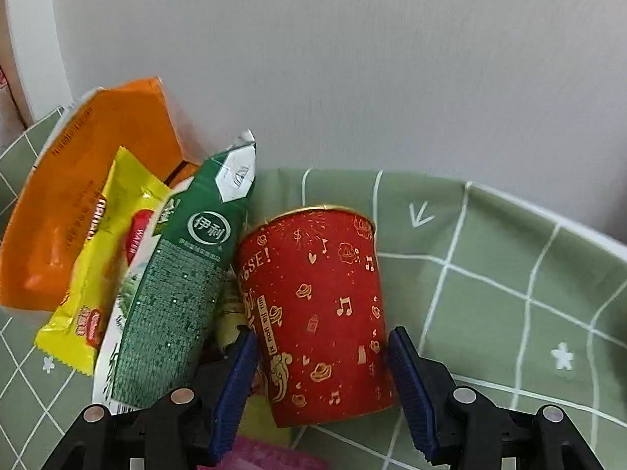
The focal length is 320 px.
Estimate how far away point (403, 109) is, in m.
0.135
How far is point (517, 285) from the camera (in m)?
0.127
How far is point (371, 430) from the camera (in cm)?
13.0
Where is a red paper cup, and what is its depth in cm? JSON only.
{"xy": [317, 313], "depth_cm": 11.0}
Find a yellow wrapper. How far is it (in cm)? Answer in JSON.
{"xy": [104, 257], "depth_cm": 13.0}
